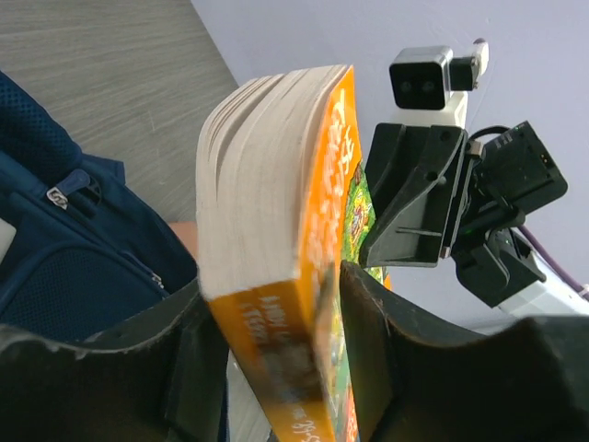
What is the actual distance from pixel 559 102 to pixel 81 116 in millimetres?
629

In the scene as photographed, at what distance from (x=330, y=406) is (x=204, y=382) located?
55mm

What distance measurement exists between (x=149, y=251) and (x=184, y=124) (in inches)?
9.04

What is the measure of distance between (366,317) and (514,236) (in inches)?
13.34

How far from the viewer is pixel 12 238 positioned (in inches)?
7.88

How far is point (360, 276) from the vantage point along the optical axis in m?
0.118

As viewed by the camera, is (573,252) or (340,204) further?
(573,252)

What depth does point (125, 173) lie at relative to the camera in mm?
380

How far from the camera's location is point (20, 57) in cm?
32.3

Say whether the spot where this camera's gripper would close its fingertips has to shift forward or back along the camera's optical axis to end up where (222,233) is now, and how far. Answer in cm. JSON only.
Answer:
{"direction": "back", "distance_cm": 5.4}

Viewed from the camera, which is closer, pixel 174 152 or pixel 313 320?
pixel 313 320

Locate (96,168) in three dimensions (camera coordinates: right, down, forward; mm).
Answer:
(-155, -43, 280)

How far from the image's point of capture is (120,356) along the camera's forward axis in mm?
50

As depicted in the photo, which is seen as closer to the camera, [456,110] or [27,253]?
[27,253]

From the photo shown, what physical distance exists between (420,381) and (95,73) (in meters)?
0.444

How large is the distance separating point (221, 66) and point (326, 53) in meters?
0.176

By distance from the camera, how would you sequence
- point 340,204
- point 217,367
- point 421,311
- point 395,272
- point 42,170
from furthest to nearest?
point 395,272
point 42,170
point 340,204
point 217,367
point 421,311

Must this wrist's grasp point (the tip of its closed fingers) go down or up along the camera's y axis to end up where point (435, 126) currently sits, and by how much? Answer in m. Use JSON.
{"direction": "up", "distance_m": 0.087}

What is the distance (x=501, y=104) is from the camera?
1.812ft

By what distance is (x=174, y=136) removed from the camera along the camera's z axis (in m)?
0.458

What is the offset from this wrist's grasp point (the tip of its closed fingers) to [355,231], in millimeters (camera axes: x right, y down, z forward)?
(34, -14, 37)

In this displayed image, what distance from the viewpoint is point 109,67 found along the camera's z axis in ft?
1.321

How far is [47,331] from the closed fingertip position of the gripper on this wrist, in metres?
0.148

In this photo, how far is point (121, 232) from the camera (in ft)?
0.977

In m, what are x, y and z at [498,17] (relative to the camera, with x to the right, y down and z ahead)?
(0.285, -0.289, 0.501)

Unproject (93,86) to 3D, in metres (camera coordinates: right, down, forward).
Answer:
(-0.213, -0.145, 0.378)

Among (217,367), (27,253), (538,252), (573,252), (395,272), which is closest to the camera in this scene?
(217,367)
